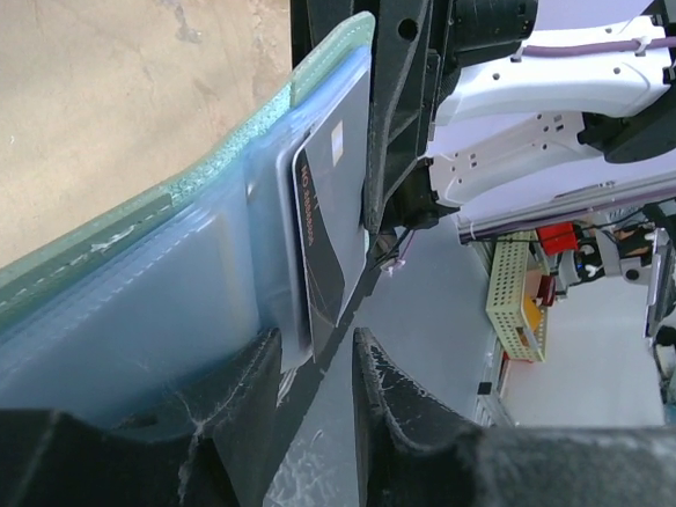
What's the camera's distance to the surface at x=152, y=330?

The depth is 3.8 inches.

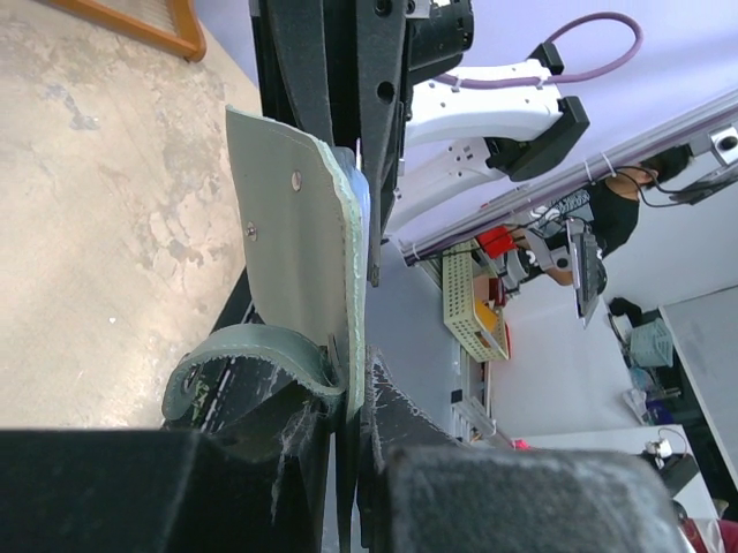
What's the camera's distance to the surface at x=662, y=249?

The depth is 114.5 inches.

